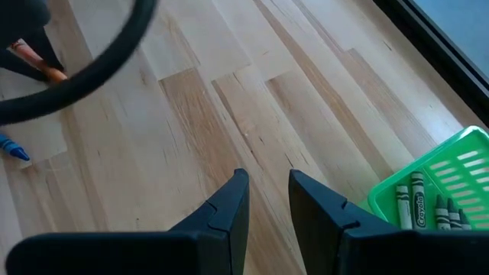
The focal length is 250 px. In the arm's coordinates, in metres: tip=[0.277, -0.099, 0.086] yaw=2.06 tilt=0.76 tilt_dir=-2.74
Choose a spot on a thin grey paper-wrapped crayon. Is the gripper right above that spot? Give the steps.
Thin grey paper-wrapped crayon: at (418, 222)
Spot straight below the gripper: (251, 208)
Gap right in the image ≈ 0.138 m
Gap up in the image ≈ -0.010 m
Image right, in the arm's axes = (cos(yaw), sin(yaw)) = (cos(2.06), sin(2.06)) = (-0.470, 0.883)
Image up, in the arm's axes = (-sin(yaw), cos(yaw)) = (-0.883, -0.470)
Move = gap right * image right + gap up * image up = 0.138 * (-0.470, 0.883) + (-0.010) * (-0.883, -0.470) = (-0.056, 0.127) m
Target = tip + move = (0.277, -0.099) + (-0.056, 0.127) = (0.221, 0.028) m
Distance to move = sqrt((-0.056)^2 + 0.127^2) = 0.139 m
Lined up (within 0.02 m)? 0.139 >= 0.02, so no
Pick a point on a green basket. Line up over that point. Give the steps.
Green basket: at (454, 165)
Spot straight below the gripper: (251, 208)
Gap right in the image ≈ 0.166 m
Gap up in the image ≈ 0.034 m
Image right, in the arm's axes = (cos(yaw), sin(yaw)) = (cos(2.06), sin(2.06)) = (-0.470, 0.883)
Image up, in the arm's axes = (-sin(yaw), cos(yaw)) = (-0.883, -0.470)
Move = gap right * image right + gap up * image up = 0.166 * (-0.470, 0.883) + 0.034 * (-0.883, -0.470) = (-0.108, 0.131) m
Target = tip + move = (0.277, -0.099) + (-0.108, 0.131) = (0.169, 0.032) m
Distance to move = sqrt((-0.108)^2 + 0.131^2) = 0.170 m
Lined up to begin with (within 0.02 m)? 0.170 >= 0.02, so no
